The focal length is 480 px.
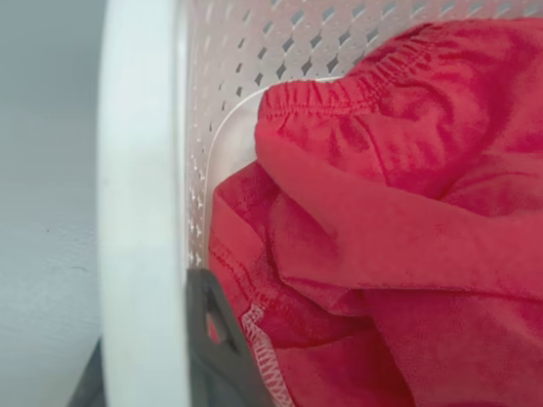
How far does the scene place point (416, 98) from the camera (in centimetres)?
19.4

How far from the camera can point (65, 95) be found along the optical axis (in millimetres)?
221

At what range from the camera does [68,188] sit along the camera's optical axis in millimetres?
214

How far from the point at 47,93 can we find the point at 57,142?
2.5 cm

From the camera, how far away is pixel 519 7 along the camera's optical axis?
0.211 metres

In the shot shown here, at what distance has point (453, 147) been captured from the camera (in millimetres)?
177

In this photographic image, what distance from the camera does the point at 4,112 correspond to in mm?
211

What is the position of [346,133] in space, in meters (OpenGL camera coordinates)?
(0.026, 0.025, -0.185)

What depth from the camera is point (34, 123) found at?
215mm

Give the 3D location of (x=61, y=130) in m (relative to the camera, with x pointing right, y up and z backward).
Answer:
(-0.098, 0.036, -0.218)

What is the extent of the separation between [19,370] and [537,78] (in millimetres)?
230

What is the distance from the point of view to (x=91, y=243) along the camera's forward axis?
0.210 meters

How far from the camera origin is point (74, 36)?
22.6 cm

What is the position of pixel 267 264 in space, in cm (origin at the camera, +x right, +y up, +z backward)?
(-0.1, -2.2, -17.5)
